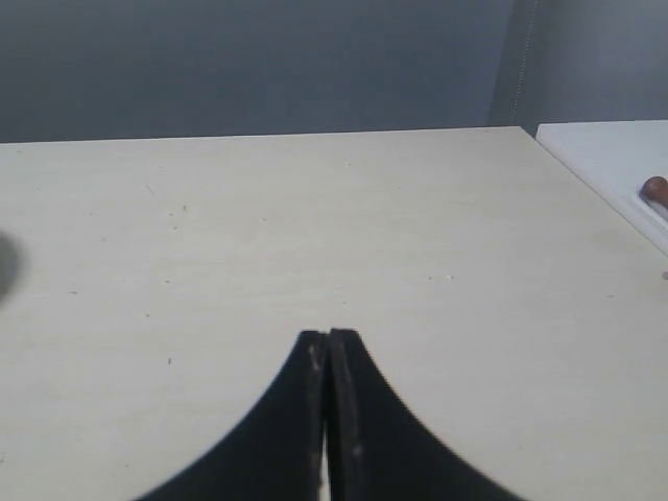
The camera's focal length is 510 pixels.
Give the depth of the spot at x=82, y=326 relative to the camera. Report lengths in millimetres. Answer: 379 mm
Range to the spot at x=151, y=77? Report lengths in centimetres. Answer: 85.5 cm
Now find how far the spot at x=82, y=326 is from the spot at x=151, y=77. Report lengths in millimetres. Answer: 585 mm
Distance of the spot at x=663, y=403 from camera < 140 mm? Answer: No
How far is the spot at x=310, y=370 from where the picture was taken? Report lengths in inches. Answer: 3.7 in
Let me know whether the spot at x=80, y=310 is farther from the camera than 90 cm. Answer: No
